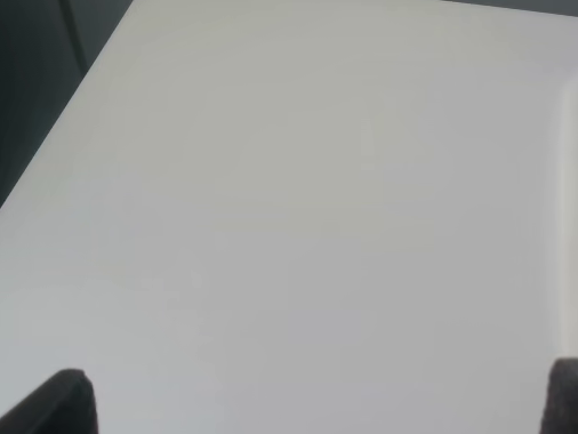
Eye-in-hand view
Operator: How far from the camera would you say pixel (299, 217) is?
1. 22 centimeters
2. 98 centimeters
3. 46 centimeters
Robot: 3. 46 centimeters
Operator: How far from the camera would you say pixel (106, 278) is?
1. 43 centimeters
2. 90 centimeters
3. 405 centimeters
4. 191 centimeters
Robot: 1. 43 centimeters
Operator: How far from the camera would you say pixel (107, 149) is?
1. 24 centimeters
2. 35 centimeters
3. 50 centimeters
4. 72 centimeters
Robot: 3. 50 centimeters
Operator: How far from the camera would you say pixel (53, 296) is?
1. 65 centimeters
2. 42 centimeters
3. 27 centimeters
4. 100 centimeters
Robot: 2. 42 centimeters
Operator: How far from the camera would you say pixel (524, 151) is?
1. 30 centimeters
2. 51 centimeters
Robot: 2. 51 centimeters
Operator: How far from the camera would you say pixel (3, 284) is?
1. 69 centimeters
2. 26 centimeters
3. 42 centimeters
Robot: 3. 42 centimeters
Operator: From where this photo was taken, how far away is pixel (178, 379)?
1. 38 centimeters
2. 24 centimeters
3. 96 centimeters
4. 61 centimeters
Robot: 1. 38 centimeters
